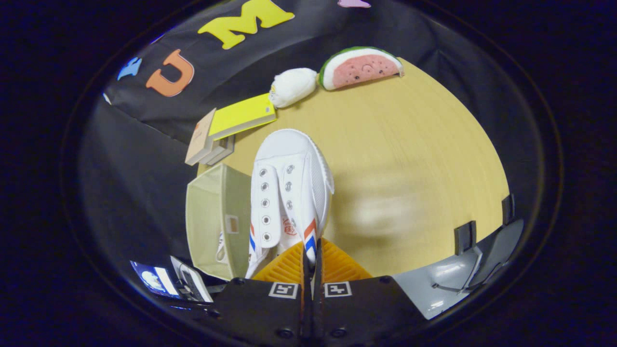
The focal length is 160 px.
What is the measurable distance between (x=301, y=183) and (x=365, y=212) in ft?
0.697

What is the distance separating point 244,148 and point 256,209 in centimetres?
48.9

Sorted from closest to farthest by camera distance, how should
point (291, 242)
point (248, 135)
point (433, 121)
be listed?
point (291, 242) → point (433, 121) → point (248, 135)

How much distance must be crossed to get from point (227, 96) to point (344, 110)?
0.640 meters

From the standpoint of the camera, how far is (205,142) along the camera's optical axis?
468mm

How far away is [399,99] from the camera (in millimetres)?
338

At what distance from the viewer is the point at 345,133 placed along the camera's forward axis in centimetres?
38.1

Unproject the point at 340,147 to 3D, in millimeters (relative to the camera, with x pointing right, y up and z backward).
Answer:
(68, 83, -375)

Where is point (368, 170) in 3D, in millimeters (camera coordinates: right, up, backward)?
(120, 17, -324)

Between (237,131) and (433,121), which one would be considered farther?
(237,131)

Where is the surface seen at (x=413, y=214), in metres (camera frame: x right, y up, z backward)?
(0.196, -0.084, -0.249)

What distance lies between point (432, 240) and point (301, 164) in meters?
0.295

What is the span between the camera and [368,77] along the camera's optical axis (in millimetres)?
370

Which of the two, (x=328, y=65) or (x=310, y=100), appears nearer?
(x=328, y=65)

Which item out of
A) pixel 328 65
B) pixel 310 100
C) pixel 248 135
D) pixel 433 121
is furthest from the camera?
pixel 248 135

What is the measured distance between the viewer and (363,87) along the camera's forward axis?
0.405m

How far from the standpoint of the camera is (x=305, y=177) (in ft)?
0.456

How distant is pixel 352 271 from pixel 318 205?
2.78 inches

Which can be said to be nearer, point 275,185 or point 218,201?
point 275,185

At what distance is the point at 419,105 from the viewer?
1.009 feet

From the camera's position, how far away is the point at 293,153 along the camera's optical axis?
0.153 metres

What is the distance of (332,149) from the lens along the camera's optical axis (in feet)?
1.260

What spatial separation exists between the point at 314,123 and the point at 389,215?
352mm
